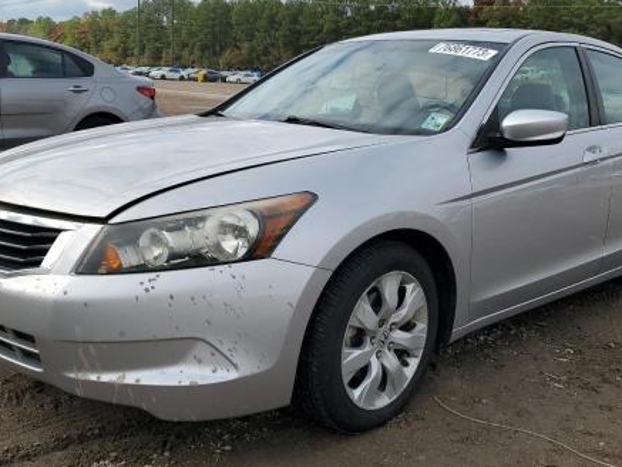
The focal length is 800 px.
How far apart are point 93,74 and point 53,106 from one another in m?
0.65

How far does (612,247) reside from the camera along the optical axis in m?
4.33

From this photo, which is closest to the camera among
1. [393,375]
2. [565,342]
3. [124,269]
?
[124,269]

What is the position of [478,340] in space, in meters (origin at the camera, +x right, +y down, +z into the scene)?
(0.87, 0.56, 4.12)

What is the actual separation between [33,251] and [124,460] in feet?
2.63

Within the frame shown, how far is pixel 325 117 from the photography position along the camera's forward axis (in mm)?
3713

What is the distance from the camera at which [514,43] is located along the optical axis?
3.89m

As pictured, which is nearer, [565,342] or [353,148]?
[353,148]

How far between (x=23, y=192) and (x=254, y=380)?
1.07 meters

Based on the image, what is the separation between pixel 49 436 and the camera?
2.98 metres

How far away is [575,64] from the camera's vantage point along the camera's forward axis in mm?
4271

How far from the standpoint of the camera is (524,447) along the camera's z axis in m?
3.01

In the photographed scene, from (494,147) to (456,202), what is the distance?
1.33 feet

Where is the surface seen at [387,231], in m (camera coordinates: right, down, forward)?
(0.29, -0.01, 2.95)

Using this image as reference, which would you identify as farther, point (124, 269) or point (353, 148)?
point (353, 148)

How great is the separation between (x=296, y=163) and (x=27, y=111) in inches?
242

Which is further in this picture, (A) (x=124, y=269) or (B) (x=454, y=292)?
(B) (x=454, y=292)

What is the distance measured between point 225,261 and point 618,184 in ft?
8.39

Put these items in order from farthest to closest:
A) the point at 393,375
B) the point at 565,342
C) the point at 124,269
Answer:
the point at 565,342, the point at 393,375, the point at 124,269

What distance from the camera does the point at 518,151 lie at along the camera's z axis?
358 centimetres

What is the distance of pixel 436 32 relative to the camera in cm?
425

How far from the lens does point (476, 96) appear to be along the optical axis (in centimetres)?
355

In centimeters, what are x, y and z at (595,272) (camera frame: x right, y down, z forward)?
(154, 21, 427)
